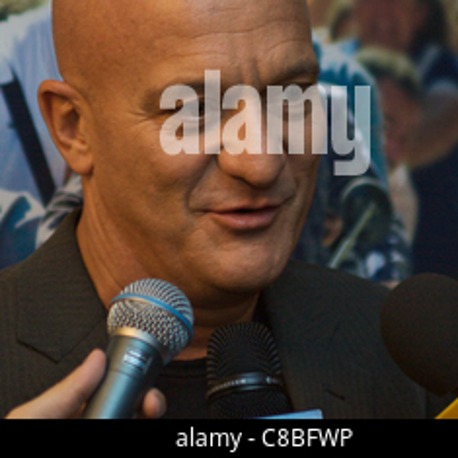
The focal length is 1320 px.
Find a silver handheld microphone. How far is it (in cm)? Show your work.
Position in the image: (141, 345)
Edges: (106, 418), (168, 283)
Span in the image = √((168 - 106)² + (418 - 283)²) = 149 px
Physical span ≈ 8.6 cm
Distance = focal length · physical span / span in the image = 1320 · 8.6 / 149 = 76.2 cm
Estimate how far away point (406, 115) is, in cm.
119.7
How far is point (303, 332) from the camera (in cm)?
99.9
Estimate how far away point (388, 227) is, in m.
1.19
